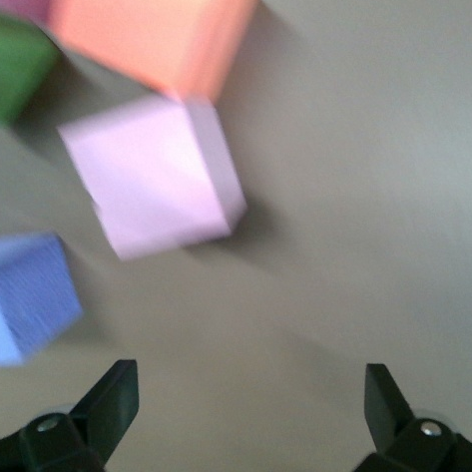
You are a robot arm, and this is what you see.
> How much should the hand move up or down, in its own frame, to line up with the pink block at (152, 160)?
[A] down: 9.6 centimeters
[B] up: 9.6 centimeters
[B] up: 9.6 centimeters
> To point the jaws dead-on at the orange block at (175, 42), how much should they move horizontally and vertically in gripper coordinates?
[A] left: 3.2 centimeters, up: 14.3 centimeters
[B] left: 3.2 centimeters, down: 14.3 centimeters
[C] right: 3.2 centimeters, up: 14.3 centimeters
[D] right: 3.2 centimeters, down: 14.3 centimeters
[A] left: 3.2 centimeters, up: 14.3 centimeters
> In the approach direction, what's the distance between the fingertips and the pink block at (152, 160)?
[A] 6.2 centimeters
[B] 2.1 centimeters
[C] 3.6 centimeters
[B] 2.1 centimeters
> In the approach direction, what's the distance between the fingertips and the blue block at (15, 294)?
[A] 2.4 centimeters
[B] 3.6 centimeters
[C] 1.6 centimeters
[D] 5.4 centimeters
[D] 5.4 centimeters
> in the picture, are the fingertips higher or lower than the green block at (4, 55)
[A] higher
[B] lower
[B] lower
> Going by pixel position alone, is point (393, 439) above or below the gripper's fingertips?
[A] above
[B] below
[B] below
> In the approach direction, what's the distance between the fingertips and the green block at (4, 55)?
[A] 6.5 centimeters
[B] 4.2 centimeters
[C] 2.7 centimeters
[B] 4.2 centimeters
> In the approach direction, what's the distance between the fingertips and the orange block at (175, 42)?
0.8 centimeters
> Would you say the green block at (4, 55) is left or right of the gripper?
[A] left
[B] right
[A] left
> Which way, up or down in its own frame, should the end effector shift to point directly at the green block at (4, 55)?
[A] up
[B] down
[A] up
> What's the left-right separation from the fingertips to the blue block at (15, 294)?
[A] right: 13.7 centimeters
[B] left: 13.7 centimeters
[B] left: 13.7 centimeters
